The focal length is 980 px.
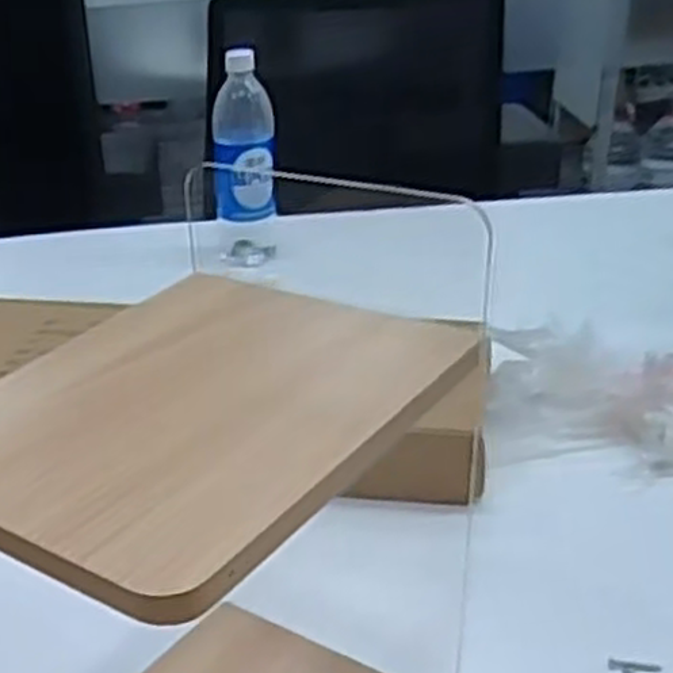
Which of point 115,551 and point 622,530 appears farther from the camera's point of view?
point 622,530

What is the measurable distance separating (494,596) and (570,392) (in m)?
0.243

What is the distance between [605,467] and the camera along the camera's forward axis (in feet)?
2.596

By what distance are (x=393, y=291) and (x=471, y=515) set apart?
0.528 metres

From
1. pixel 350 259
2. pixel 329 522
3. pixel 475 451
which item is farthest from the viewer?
pixel 350 259

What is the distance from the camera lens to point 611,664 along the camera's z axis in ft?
1.936

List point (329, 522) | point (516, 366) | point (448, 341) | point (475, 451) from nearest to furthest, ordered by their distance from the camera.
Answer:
point (448, 341) < point (329, 522) < point (475, 451) < point (516, 366)

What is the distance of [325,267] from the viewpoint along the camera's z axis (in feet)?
4.042

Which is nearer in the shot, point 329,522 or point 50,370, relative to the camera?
point 50,370

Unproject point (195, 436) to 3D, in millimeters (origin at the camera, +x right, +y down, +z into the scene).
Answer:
(-53, 38, 364)

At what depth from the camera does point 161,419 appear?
376 mm

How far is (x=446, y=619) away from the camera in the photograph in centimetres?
63.3

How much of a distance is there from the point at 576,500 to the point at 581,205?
64.2cm

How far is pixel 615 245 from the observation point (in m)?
1.307

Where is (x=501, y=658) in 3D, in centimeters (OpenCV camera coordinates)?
(10.0, 19.7, 60.2)

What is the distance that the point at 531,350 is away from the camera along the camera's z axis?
87.1cm

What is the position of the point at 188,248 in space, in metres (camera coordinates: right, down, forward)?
(-0.183, -0.107, 1.213)

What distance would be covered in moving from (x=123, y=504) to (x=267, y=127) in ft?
2.906

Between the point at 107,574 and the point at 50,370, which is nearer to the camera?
the point at 107,574

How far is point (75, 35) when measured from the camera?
2.682 m

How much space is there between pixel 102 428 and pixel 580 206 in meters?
1.043

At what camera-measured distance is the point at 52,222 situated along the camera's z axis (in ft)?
9.145

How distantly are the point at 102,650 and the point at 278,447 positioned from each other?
30.7 centimetres
